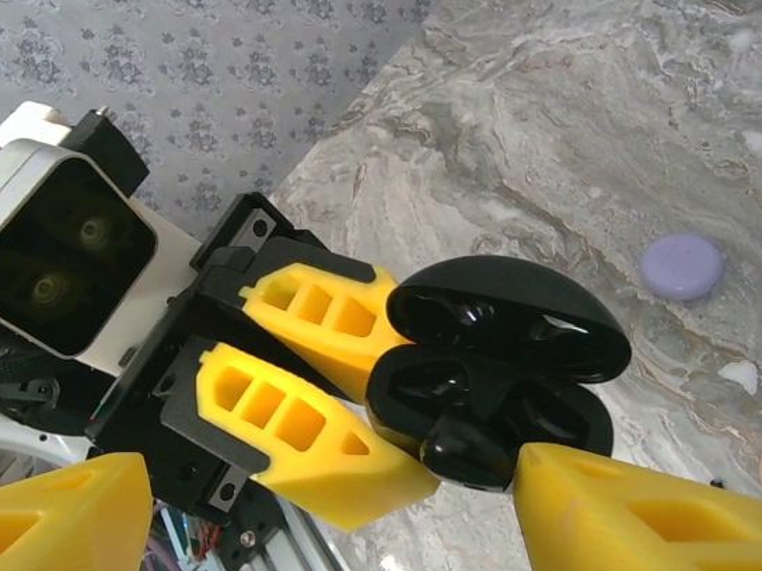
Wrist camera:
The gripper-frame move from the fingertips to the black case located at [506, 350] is 3.6cm to the right, 0.8cm up and 2.5cm forward.
